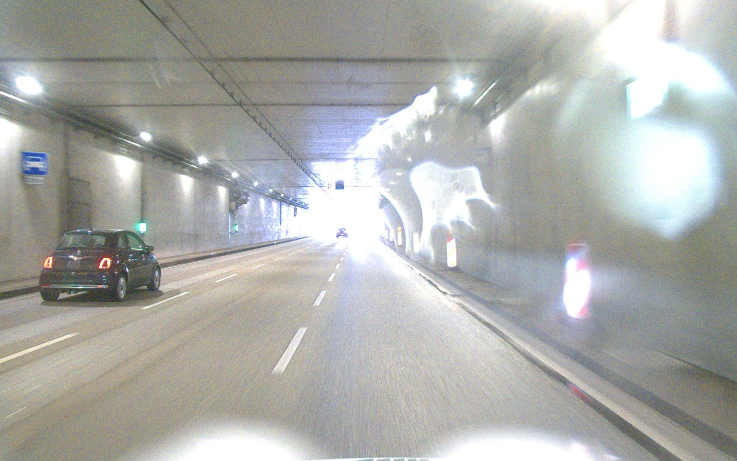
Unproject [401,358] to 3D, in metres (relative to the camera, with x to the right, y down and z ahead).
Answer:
(0.41, 1.49, 7.66)

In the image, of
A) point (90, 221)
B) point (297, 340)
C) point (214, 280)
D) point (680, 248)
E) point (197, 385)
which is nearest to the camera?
point (197, 385)

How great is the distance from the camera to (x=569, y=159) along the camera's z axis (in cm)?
1058

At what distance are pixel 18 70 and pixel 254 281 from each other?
8.08 meters

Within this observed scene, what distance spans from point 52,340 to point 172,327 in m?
1.76

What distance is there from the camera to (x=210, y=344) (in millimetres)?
8450

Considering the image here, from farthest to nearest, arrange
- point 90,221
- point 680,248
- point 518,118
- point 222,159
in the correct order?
point 222,159
point 90,221
point 518,118
point 680,248

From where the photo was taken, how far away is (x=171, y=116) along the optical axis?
2052 cm

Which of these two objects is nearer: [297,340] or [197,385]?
[197,385]

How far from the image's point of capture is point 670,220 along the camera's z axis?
7220mm

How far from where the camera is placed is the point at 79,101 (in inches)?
710

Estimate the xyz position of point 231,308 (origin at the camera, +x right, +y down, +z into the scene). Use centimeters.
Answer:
(-270, 147, 1232)

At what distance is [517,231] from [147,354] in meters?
9.07

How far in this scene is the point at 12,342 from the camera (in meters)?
8.70

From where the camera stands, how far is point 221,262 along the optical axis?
28611 millimetres

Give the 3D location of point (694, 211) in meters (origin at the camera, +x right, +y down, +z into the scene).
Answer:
(3.52, -0.19, 6.68)

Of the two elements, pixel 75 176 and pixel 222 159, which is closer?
pixel 75 176

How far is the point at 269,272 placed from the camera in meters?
22.5

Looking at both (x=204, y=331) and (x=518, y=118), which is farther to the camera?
(x=518, y=118)

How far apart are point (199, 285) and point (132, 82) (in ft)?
17.9

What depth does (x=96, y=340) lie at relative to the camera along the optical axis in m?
8.83

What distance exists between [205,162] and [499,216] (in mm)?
20822

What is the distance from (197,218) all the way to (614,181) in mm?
28604
